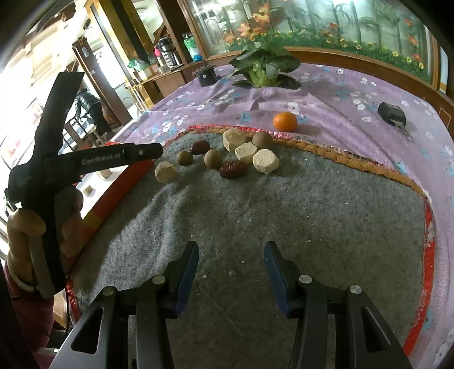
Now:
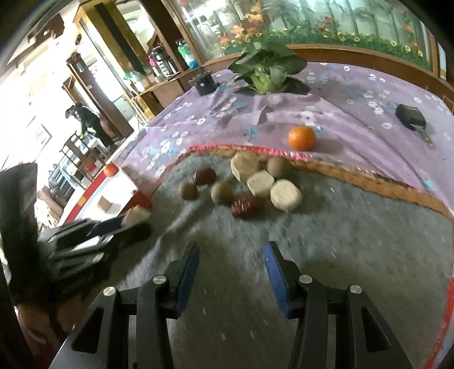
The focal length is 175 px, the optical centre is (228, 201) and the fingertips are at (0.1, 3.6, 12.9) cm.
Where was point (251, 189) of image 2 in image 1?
[237, 156]
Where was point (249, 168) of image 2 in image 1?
[237, 140]
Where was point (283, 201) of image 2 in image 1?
[263, 163]
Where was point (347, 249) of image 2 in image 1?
[316, 205]
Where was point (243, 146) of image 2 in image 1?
[235, 126]
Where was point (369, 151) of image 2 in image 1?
[346, 137]
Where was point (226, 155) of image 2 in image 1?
[220, 132]
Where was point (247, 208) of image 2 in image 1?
[233, 168]
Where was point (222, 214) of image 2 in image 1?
[212, 176]
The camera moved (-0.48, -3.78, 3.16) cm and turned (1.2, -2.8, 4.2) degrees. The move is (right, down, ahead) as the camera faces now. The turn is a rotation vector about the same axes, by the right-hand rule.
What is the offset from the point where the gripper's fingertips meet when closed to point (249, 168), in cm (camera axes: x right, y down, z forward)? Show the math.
Same point in image 1: (237, 140)
Lens distortion: too large to triangulate
Estimated depth ≈ 17.4 cm
Right of the camera = (x - centre x) · depth / focal length = (249 - 228) · 17.4 / 175 = 2.1 cm
Down from the camera = (y - centre y) · depth / focal length = (168 - 201) · 17.4 / 175 = -3.3 cm
Offset = (right, down, depth) - fingertips = (2.1, -3.3, 17.4) - (0.1, 3.6, 12.9) = (2.0, -6.9, 4.5) cm
Between the fingers? no
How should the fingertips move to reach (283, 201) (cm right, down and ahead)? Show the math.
Same point in image 1: (263, 163)
Lens distortion: small
Corrected for the turn = (263, 163) rotated by (-1.2, 2.8, -4.2) degrees = (269, 164)
Disparity in y = 164 - 201 = -37 px
Pixels from centre = 164 - 201 = -37 px
Depth = (focal length · move down - pixels from centre · move ahead) / disparity = (175 · (-3.78) - (-37) · 3.16) / (-37) = (-661.5 - (-116.92)) / (-37) = -544.58 / (-37) = 14.7 cm
Right of the camera = (x - centre x) · depth / focal length = (283 - 228) · 14.7 / 175 = 4.6 cm
Down from the camera = (y - centre y) · depth / focal length = (201 - 201) · 14.7 / 175 = 0.0 cm
Offset = (right, down, depth) - fingertips = (4.6, 0.0, 14.7) - (0.1, 3.6, 12.9) = (4.5, -3.6, 1.8) cm
Between the fingers? no
